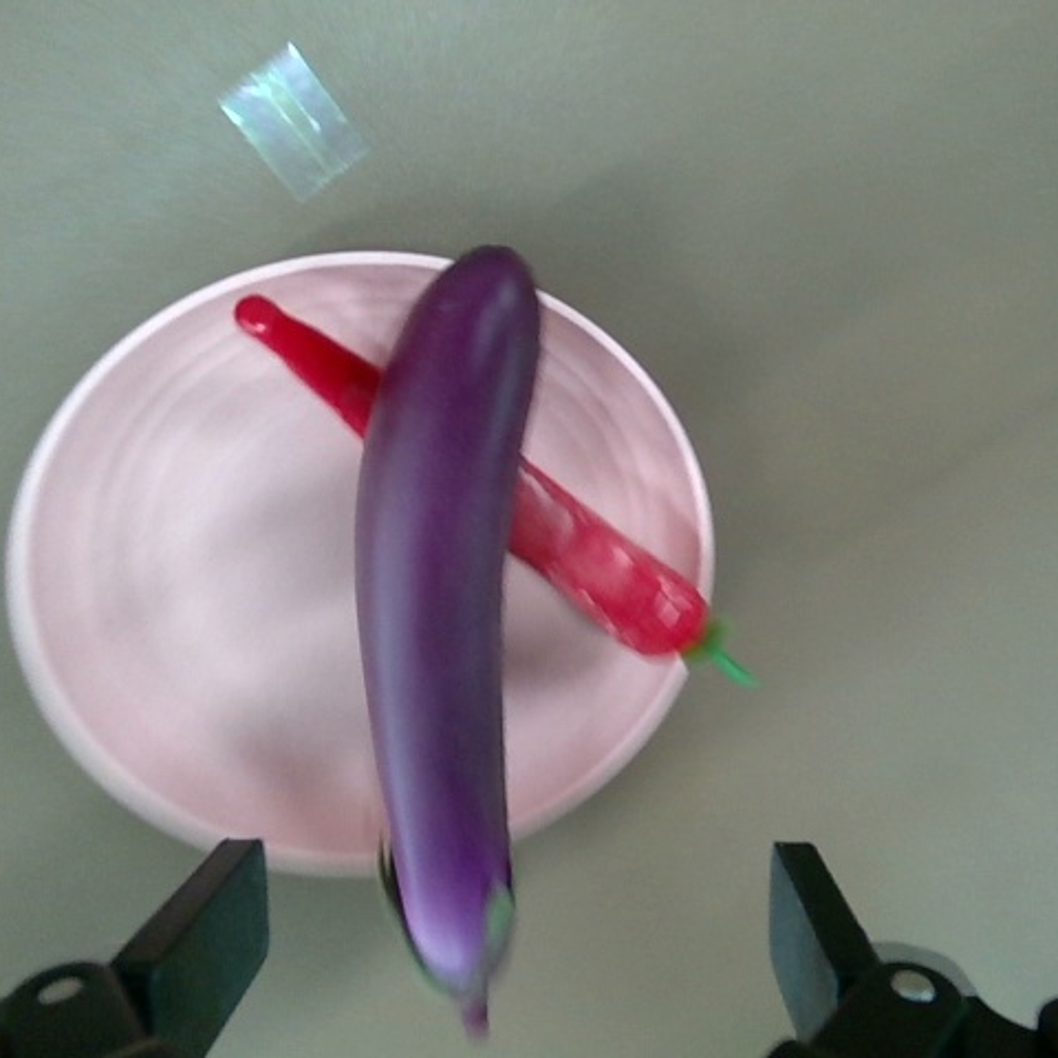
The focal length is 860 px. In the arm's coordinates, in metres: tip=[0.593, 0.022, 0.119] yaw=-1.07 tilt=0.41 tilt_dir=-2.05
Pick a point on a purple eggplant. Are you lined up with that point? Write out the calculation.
Purple eggplant: pixel (439, 472)
Going straight down, the gripper lands at: (470, 655)
Error right in the picture ≈ -0.004 m
Error up in the picture ≈ 0.053 m
Picture right, in the arm's axes = (cos(yaw), sin(yaw)) = (cos(-1.07), sin(-1.07)) = (0.480, -0.877)
Picture up, in the arm's axes = (-sin(yaw), cos(yaw)) = (0.877, 0.480)
Move = error right × picture right + error up × picture up = -0.004 × (0.480, -0.877) + 0.053 × (0.877, 0.480) = (0.045, 0.029) m
Goal = tip + move = (0.593, 0.022) + (0.045, 0.029) = (0.638, 0.051) m
Length of the move = √(0.045² + 0.029²) = 0.054 m
Lined up (within 0.02 m)? 0.054 ≥ 0.02, so no
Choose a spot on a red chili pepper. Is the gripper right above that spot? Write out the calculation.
Red chili pepper: pixel (640, 600)
Going straight down, the gripper lands at: (470, 655)
Error right in the picture ≈ 0.053 m
Error up in the picture ≈ 0.001 m
Picture right, in the arm's axes = (cos(yaw), sin(yaw)) = (cos(-1.07), sin(-1.07)) = (0.480, -0.877)
Picture up, in the arm's axes = (-sin(yaw), cos(yaw)) = (0.877, 0.480)
Move = error right × picture right + error up × picture up = 0.053 × (0.480, -0.877) + 0.001 × (0.877, 0.480) = (0.026, -0.046) m
Goal = tip + move = (0.593, 0.022) + (0.026, -0.046) = (0.619, -0.024) m
Length of the move = √(0.026² + (-0.046)²) = 0.053 m
Lined up (within 0.02 m)? 0.053 ≥ 0.02, so no
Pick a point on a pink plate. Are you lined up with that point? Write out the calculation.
Pink plate: pixel (179, 563)
Going straight down, the gripper lands at: (470, 655)
Error right in the picture ≈ -0.079 m
Error up in the picture ≈ 0.016 m
Picture right, in the arm's axes = (cos(yaw), sin(yaw)) = (cos(-1.07), sin(-1.07)) = (0.480, -0.877)
Picture up, in the arm's axes = (-sin(yaw), cos(yaw)) = (0.877, 0.480)
Move = error right × picture right + error up × picture up = -0.079 × (0.480, -0.877) + 0.016 × (0.877, 0.480) = (-0.024, 0.077) m
Goal = tip + move = (0.593, 0.022) + (-0.024, 0.077) = (0.569, 0.099) m
Length of the move = √((-0.024)² + 0.077²) = 0.081 m
Lined up (within 0.02 m)? 0.081 ≥ 0.02, so no
